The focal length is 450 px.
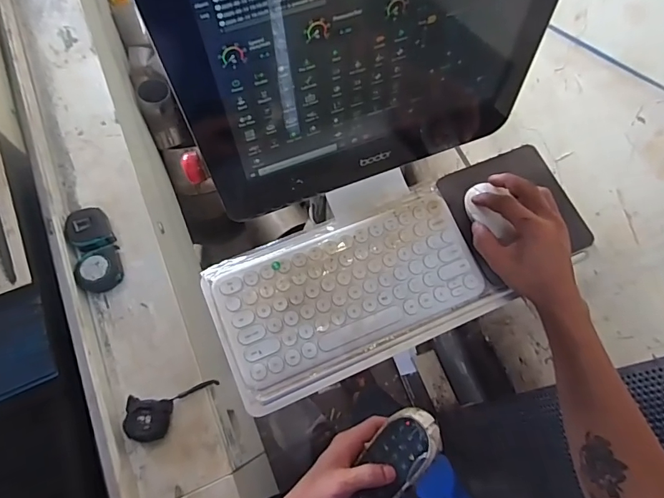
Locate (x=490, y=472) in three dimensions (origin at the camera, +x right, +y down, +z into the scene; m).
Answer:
(0.465, 0.653, 1.321)

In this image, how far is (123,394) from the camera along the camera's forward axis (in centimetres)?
76.9

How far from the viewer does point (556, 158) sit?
920 millimetres

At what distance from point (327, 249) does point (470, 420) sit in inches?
45.12

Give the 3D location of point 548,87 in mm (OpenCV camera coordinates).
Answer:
(421, -315, 879)

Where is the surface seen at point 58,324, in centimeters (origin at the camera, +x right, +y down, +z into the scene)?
(-49.4, 13.6, 81.7)

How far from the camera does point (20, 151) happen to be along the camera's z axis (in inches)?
35.42

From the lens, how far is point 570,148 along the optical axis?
874mm

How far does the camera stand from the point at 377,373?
159.1cm

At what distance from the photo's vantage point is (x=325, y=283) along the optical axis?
1.642 ft

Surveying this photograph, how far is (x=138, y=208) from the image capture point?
2.951 feet

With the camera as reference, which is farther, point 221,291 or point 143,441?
point 143,441

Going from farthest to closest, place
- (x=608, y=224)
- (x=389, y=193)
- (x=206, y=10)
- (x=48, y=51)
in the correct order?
(x=48, y=51), (x=608, y=224), (x=389, y=193), (x=206, y=10)

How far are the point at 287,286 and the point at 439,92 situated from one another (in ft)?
1.066

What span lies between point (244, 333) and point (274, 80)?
26.1cm

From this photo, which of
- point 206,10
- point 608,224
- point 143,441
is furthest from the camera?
point 608,224

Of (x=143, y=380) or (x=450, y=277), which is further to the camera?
(x=143, y=380)

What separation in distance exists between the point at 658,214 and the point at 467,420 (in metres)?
0.931

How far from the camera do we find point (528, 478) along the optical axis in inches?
47.31

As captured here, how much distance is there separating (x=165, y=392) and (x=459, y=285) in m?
0.537

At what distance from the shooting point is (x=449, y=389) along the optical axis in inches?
59.98

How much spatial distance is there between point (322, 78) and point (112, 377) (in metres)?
0.666
